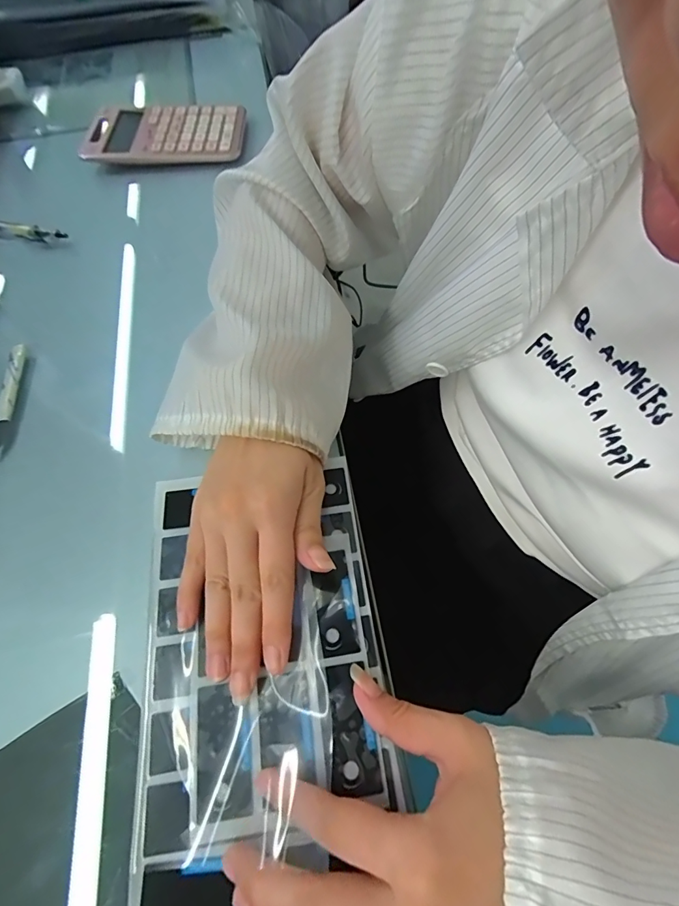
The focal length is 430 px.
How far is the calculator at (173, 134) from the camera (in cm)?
49.0
